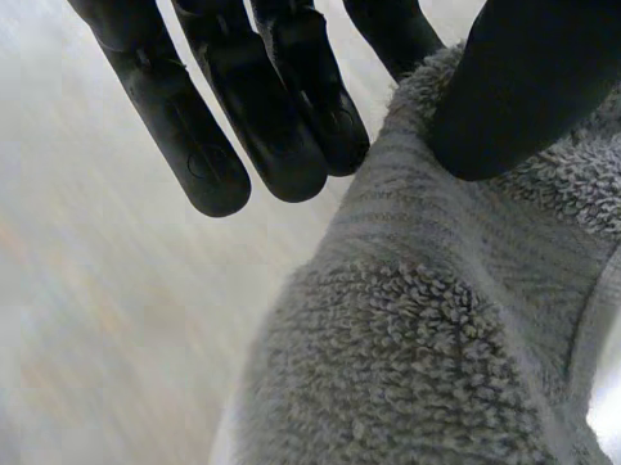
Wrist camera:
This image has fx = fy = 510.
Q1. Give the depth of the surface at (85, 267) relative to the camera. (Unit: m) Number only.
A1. 0.594

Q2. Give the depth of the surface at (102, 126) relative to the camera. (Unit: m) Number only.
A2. 0.622

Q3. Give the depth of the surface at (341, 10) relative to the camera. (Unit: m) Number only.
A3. 0.680

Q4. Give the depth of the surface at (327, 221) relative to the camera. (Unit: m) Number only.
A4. 0.630

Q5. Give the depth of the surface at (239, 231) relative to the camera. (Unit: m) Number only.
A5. 0.617

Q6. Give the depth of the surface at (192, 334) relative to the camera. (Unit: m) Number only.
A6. 0.592

